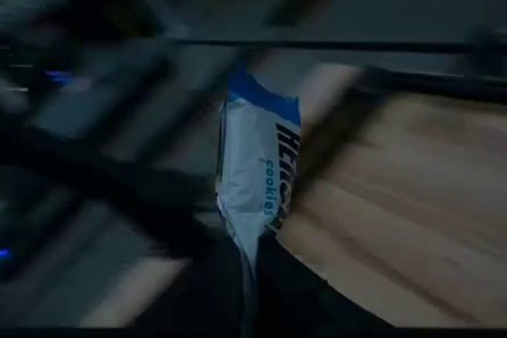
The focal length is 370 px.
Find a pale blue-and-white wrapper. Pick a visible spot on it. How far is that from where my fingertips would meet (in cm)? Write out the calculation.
Where the fingertips would meet: at (249, 252), depth ≈ 10.9 cm
Pale blue-and-white wrapper: at (253, 183), depth ≈ 10.5 cm
Forward = object depth − fingertip depth = 10.5 − 10.9 = -0.4 cm
Right of the fingertips ≈ 0.1 cm
Down from the fingertips ≈ -2.0 cm
Distance = √(forward² + right² + down²) = √((-0.4)² + 0.1² + (-2.0)²) = 2.0 cm
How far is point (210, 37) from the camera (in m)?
3.645
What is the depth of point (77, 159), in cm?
41.1
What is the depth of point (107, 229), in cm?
258.5
